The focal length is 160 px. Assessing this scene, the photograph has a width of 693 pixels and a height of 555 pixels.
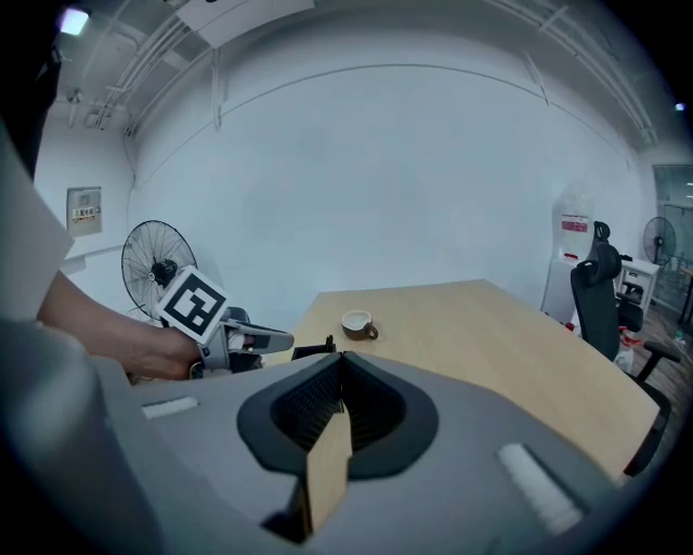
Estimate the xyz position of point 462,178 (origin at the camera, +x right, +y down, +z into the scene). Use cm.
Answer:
(64.3, -51.4, 68.7)

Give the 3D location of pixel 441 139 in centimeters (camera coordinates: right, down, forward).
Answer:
(52.8, -72.4, 65.1)

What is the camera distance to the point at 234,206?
0.922 m

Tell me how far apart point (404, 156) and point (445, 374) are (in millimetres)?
941

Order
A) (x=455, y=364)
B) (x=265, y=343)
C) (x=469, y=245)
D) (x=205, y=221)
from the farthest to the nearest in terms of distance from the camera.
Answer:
(x=205, y=221)
(x=469, y=245)
(x=455, y=364)
(x=265, y=343)

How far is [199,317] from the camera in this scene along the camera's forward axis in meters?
0.142

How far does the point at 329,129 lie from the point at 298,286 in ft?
3.073

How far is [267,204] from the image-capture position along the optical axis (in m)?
0.888

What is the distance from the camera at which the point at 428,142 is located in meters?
0.670

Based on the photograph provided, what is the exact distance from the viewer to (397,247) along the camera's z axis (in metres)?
0.840

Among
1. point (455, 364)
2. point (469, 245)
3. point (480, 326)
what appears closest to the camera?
point (455, 364)

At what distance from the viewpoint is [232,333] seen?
7.06 inches

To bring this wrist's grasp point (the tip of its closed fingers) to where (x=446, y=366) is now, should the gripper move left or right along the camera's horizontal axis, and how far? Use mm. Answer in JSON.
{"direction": "right", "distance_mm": 262}

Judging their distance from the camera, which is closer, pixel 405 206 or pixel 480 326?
pixel 480 326

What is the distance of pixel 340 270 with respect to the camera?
920 millimetres

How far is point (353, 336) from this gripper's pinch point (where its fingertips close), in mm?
417

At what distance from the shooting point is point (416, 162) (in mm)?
711

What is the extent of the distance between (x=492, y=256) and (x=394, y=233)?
0.611 metres

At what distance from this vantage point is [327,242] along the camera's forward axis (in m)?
0.892

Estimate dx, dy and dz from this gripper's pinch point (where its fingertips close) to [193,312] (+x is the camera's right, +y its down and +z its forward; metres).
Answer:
(-0.156, -0.011, 0.032)

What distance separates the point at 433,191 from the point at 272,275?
1058 millimetres

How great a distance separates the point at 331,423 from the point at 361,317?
1.108 feet

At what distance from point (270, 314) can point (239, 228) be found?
0.625 meters

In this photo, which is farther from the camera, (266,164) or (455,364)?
(266,164)

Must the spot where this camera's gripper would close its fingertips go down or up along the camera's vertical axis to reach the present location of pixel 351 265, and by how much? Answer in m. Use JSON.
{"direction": "up", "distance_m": 0.103}

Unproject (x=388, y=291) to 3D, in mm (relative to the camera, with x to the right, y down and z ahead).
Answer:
(241, 91, 851)
